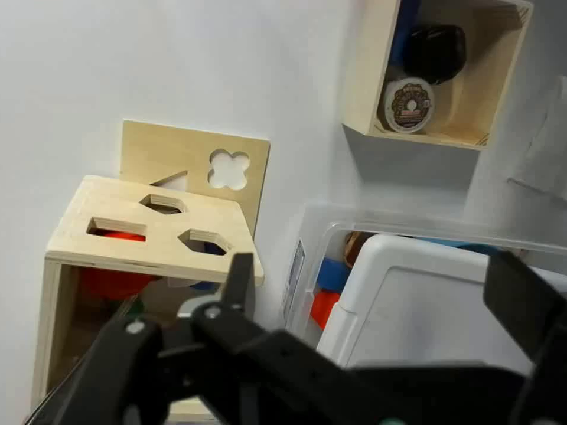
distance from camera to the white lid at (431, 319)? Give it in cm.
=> ~41.0 cm.
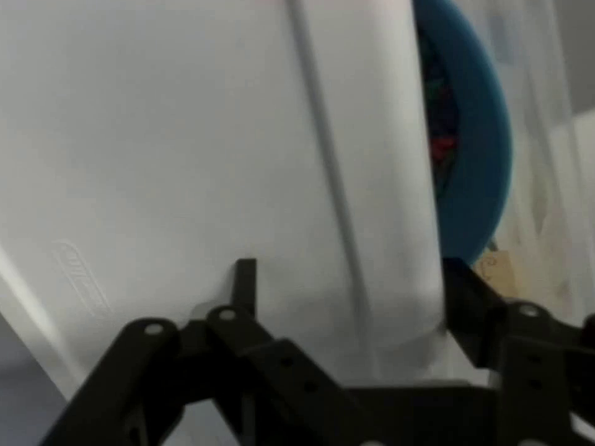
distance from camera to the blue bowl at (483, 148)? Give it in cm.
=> ~15.9 cm.
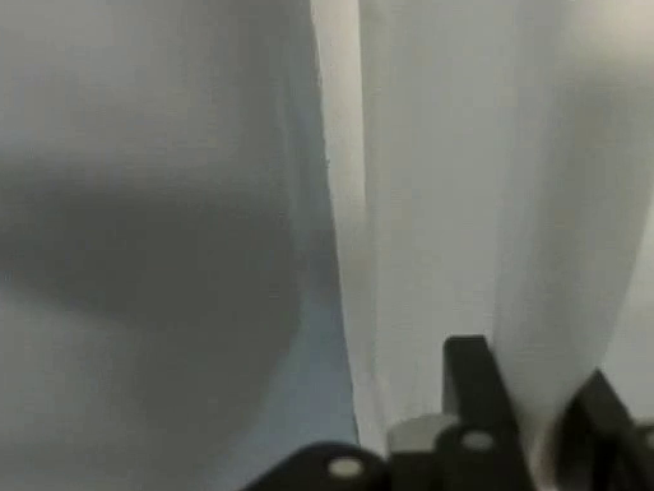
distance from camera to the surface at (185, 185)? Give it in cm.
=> ~37.8 cm.
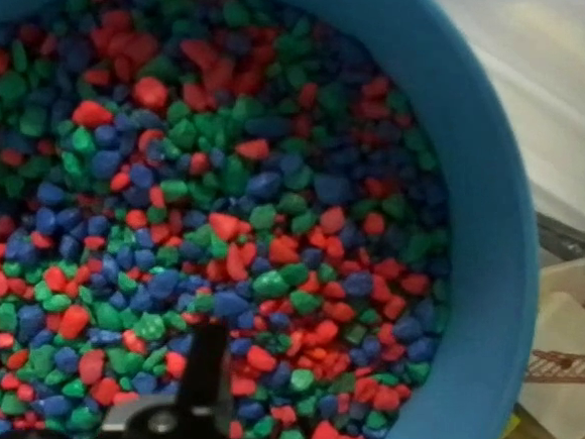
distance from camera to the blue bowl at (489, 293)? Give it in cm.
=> ~17.0 cm.
